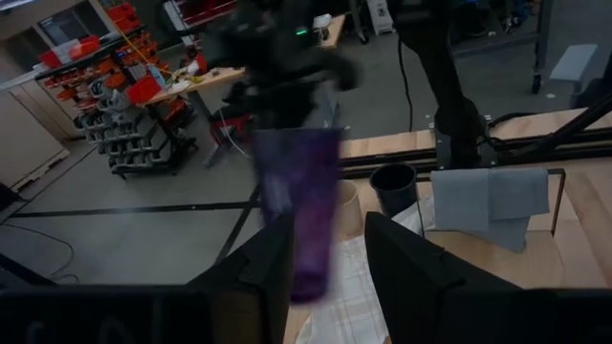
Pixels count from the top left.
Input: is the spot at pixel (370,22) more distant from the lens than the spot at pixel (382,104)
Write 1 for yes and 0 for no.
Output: 1
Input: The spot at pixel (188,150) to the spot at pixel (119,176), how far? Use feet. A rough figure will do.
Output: approx. 3 ft
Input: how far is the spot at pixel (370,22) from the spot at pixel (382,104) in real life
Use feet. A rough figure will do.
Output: approx. 8 ft
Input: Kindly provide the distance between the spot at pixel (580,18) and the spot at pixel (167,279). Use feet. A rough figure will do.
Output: approx. 14 ft
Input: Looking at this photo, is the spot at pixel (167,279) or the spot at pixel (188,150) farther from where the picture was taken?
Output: the spot at pixel (188,150)
